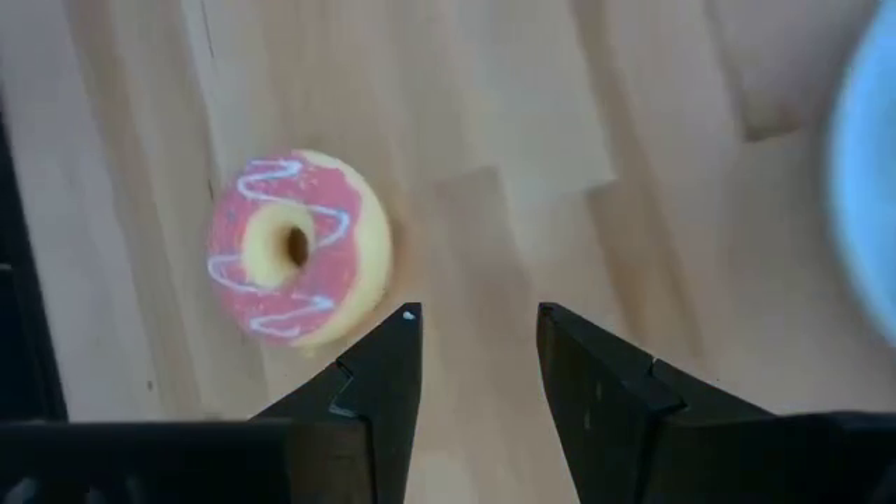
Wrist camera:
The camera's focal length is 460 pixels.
[request] To approach the pink donut from its side facing toward the gripper, should you come in from the right or left, in the camera's view?
[reply] right
[request] In normalised coordinates running from -1 at the right edge to +1 at the left edge, is the light-blue plate at (863,126)'s horizontal coordinate negative or positive?
[reply] negative
[request] If the pink donut is the target, is a leftward correction in the camera view the wrong move?
[reply] no
[request] The light-blue plate at (863,126) would end up on which side, left or right, if the picture were turned through 180°?
[reply] left
